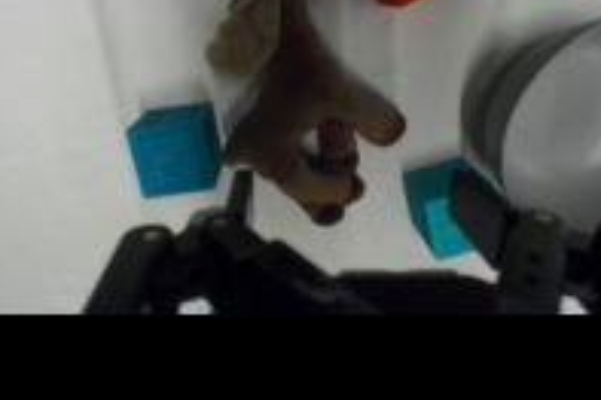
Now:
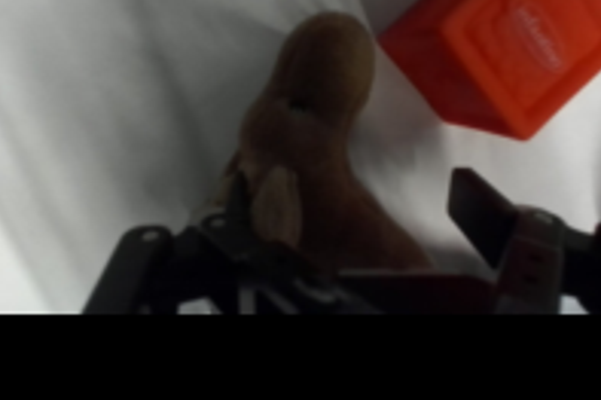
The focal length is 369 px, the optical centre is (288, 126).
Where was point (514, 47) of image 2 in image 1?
out of view
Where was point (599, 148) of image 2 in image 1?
[476, 53]
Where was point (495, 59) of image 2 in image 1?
out of view
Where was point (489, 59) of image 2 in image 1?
out of view
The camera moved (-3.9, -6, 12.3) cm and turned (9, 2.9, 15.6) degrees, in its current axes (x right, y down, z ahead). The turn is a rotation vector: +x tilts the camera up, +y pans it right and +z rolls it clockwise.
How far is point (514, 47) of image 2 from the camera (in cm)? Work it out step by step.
Match in image 1: out of view, so can't triangulate
Depth by eye ≈ 12.3 cm
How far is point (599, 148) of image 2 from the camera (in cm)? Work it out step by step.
Match in image 1: (476, 53)
Lens distortion: small
Without the rotation = (476, 53) rotated by (-9, -2.9, -15.6) degrees = (431, 69)
Shift in x = 431 − 599 = -168 px
Pixels from centre = 431 − 288 = 143 px
Depth = (focal length × move right − pixels from centre × move ahead) / shift = (369 × (-3.9) − 143 × 12.3) / (-168) = (-1439.1 − 1758.9) / (-168) = -3198 / (-168) = 19.0 cm
